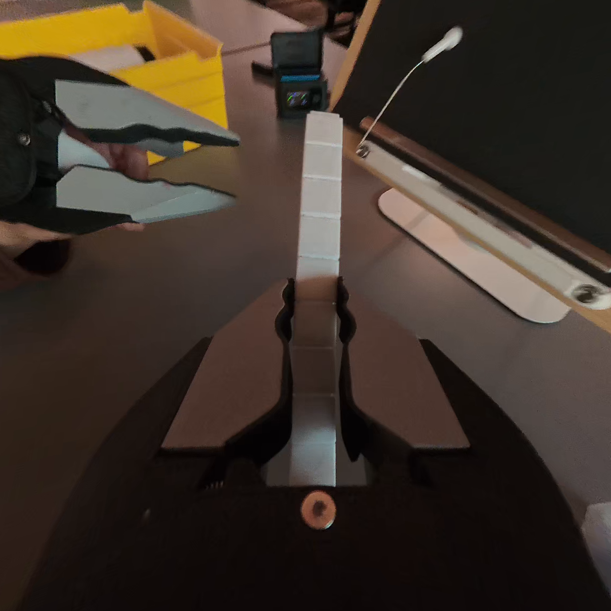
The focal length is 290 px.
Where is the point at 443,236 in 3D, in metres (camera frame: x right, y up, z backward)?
(0.153, 0.076, -0.318)

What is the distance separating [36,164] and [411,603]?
249 mm

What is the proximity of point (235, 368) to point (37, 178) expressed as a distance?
192 millimetres

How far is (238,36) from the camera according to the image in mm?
653

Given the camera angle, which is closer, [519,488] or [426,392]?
[519,488]

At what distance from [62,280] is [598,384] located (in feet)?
1.590

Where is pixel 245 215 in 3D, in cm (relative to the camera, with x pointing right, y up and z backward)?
(-6.8, 10.3, -34.1)

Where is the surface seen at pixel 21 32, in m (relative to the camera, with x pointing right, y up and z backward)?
(-0.351, 0.339, -0.383)

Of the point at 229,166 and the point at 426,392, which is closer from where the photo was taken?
the point at 426,392

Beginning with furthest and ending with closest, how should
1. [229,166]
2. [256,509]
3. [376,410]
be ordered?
[229,166] > [376,410] > [256,509]

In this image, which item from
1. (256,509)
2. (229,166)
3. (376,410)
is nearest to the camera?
(256,509)

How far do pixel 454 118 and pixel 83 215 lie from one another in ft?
0.845

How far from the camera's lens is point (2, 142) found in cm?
17.0

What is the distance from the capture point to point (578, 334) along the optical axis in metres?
0.255

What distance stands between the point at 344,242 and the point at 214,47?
0.927 ft

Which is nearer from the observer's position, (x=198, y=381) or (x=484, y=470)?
(x=484, y=470)

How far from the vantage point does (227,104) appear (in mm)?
485

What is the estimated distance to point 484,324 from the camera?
0.262 m

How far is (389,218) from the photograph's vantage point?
0.338 metres

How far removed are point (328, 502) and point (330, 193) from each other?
0.423 ft

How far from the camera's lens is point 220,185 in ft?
1.218

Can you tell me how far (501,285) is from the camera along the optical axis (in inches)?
11.08

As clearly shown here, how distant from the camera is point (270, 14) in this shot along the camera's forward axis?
741 millimetres
